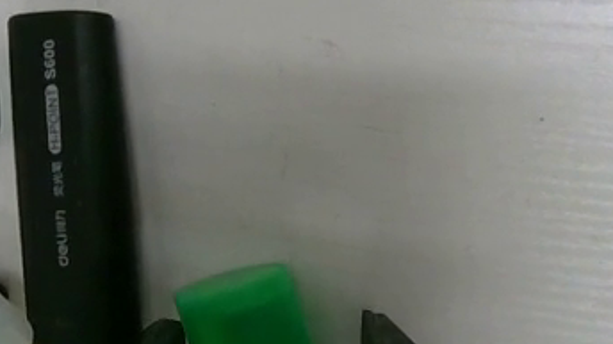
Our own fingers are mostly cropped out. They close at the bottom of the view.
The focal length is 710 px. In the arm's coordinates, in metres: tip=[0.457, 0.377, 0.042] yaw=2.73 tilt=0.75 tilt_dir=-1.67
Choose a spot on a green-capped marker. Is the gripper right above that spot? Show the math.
Green-capped marker: pixel (245, 323)
Spot straight below the gripper: (272, 331)
Error right in the picture ≈ -0.003 m
Error up in the picture ≈ 0.004 m
Picture right, in the arm's axes = (cos(yaw), sin(yaw)) = (cos(2.73), sin(2.73)) = (-0.916, 0.400)
Picture up, in the arm's axes = (-sin(yaw), cos(yaw)) = (-0.400, -0.916)
Move = error right × picture right + error up × picture up = -0.003 × (-0.916, 0.400) + 0.004 × (-0.400, -0.916) = (0.001, -0.005) m
New position = tip + move = (0.457, 0.377) + (0.001, -0.005) = (0.458, 0.372) m
Distance to move = √(0.001² + (-0.005)²) = 0.005 m
Lined up (within 0.02 m)? 0.005 < 0.02, so yes
